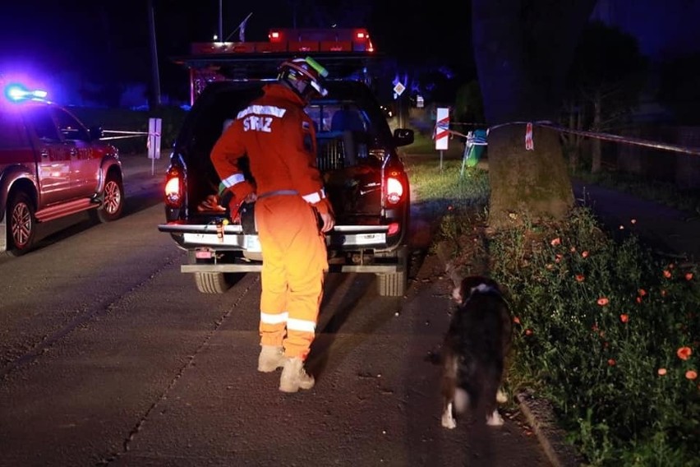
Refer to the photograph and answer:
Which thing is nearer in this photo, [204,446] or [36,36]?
[204,446]

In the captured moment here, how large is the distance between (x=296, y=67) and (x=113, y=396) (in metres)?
2.34

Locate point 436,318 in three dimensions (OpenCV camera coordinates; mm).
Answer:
(720, 706, 6020)

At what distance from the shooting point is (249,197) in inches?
182

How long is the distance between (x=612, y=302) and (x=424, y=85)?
47.6 metres

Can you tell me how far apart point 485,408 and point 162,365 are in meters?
2.29

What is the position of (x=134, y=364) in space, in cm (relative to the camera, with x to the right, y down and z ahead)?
(-151, 92, 507)

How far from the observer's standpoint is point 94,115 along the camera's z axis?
3419cm

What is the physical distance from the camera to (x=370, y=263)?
604 cm

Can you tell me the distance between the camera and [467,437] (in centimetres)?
392

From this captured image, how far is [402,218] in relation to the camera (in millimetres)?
5855

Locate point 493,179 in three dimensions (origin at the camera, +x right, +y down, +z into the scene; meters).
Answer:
(1.57, -0.59, 7.96)

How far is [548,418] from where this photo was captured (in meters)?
3.88

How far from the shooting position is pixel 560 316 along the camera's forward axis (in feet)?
15.9

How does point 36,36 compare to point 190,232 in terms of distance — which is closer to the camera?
point 190,232

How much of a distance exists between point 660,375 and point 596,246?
299cm

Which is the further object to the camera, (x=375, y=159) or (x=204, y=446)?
(x=375, y=159)

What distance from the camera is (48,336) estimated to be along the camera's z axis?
5.70 meters

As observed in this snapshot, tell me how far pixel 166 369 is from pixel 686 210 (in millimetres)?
7390

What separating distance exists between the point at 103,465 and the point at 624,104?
13.6m

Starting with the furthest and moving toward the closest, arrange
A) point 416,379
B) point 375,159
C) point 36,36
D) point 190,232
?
1. point 36,36
2. point 375,159
3. point 190,232
4. point 416,379

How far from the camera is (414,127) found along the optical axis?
36000mm

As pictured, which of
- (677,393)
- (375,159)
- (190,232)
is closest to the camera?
(677,393)
